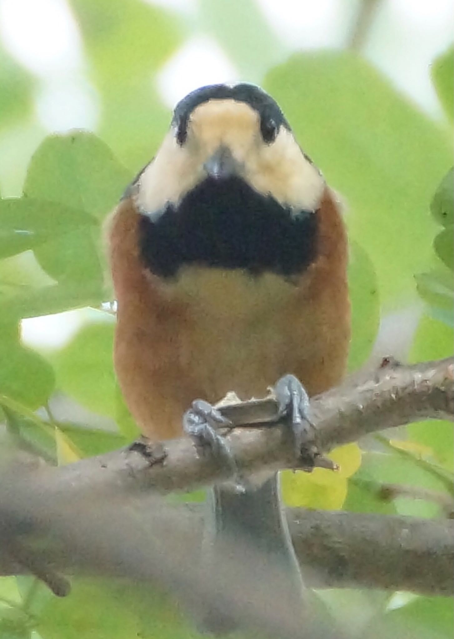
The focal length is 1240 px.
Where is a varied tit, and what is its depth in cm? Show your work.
Location: (227, 279)
Endpoints: (219, 624), (227, 87)
Apparent size = sqrt((227 - 219)**2 + (624 - 87)**2) = 537 px
Actual size ~ 11.0 cm
Depth = focal length * actual size / apparent size = 1240 * 11.0 / 537 = 25.4 cm
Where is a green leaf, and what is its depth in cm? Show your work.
Location: (368, 156)
Endpoints: (316, 53), (422, 265)
Apparent size = sqrt((422 - 316)**2 + (265 - 53)**2) = 237 px
Actual size ~ 5.5 cm
Depth = focal length * actual size / apparent size = 1240 * 5.5 / 237 = 28.8 cm
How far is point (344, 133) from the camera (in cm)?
28.7
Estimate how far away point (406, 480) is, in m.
0.289
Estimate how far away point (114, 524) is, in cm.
21.6
